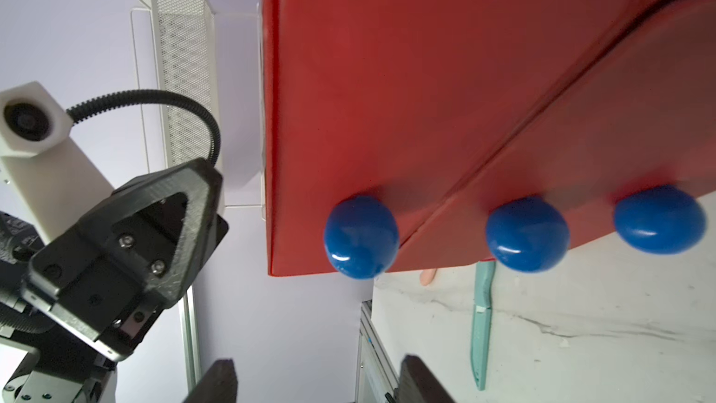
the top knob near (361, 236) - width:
1.1 in
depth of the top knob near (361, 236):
4.5 in
